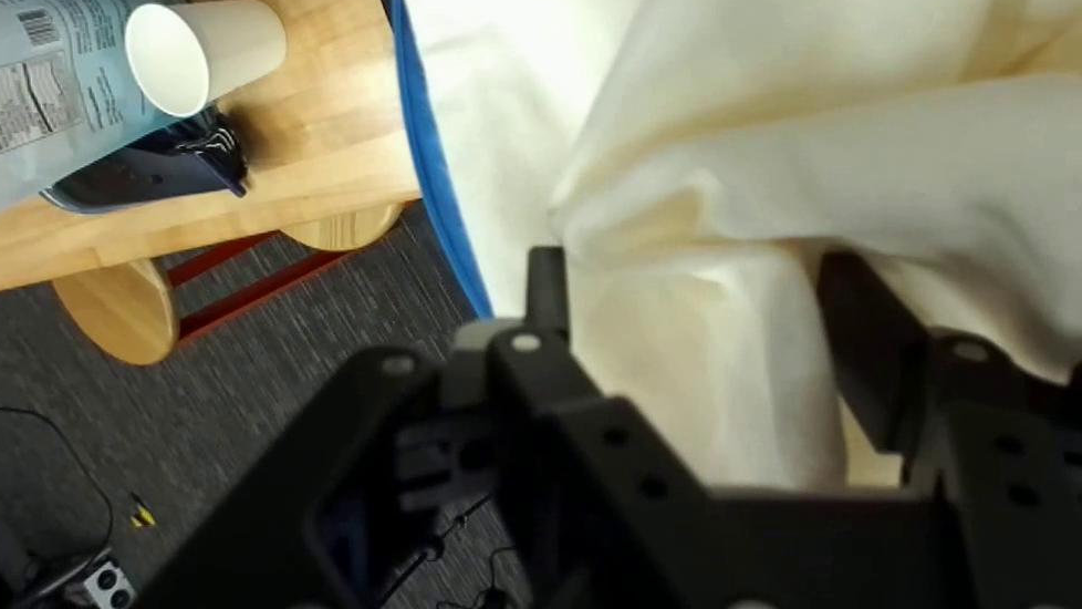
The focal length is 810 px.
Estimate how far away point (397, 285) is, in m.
2.384
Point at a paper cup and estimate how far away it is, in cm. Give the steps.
Location: (204, 45)
Edge pixels: (203, 2), (209, 102)
Span in the image = sqrt((209 - 203)^2 + (102 - 2)^2) = 100 px
Real span ≈ 7.2 cm
Depth = focal length * real span / span in the image = 810 * 7.2 / 100 = 58.3 cm
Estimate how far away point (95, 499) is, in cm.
390.8
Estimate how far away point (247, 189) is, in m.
0.740
